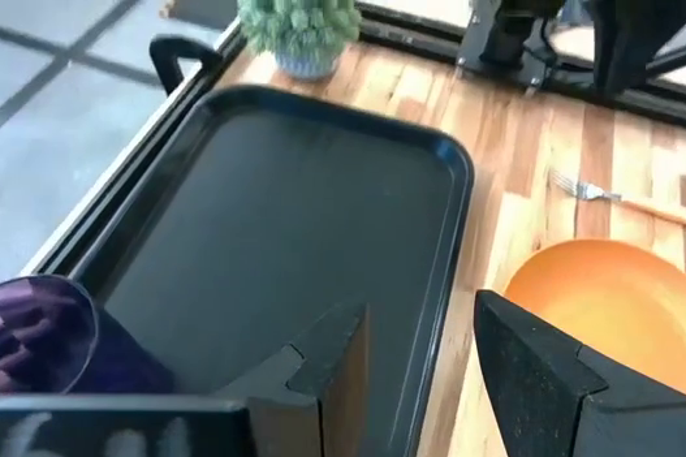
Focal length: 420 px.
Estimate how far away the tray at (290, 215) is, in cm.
43.9
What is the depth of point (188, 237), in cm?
46.0
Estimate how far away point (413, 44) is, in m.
0.643
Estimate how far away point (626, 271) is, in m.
0.468
